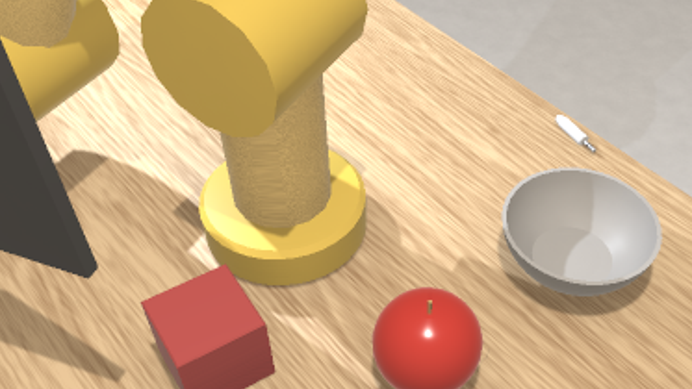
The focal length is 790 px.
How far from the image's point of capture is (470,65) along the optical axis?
70.2cm

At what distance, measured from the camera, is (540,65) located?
89.01 inches

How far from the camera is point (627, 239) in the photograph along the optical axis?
0.53m

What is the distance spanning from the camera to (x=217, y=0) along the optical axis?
396 mm

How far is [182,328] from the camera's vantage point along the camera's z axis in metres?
0.45

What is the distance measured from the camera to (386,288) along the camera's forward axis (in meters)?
0.53

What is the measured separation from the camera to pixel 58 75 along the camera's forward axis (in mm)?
515
